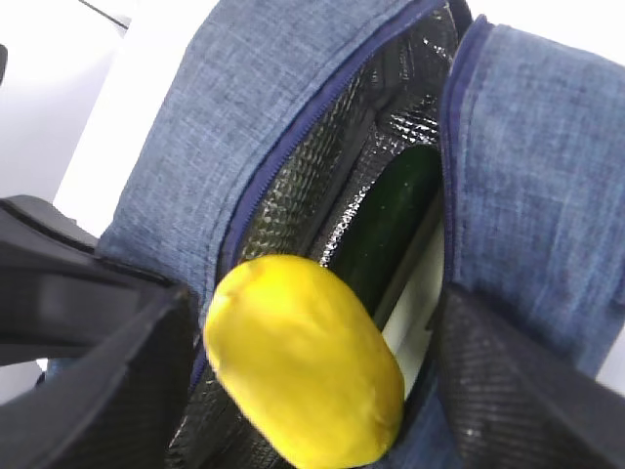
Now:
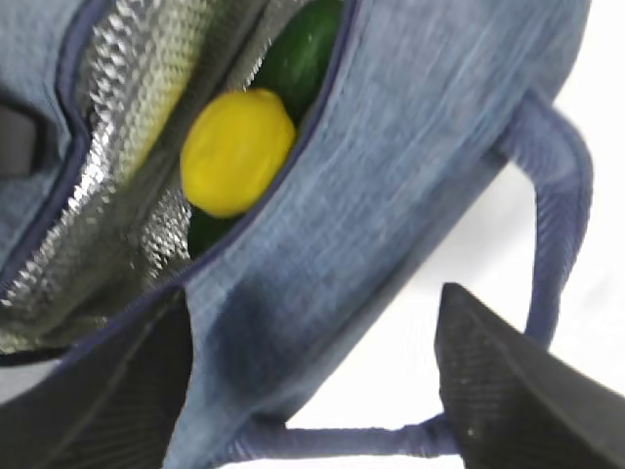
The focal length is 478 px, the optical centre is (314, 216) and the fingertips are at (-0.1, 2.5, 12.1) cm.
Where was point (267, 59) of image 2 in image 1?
[364, 202]
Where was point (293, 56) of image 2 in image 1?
[390, 202]
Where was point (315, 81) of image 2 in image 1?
[413, 224]
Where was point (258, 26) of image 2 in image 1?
[352, 176]
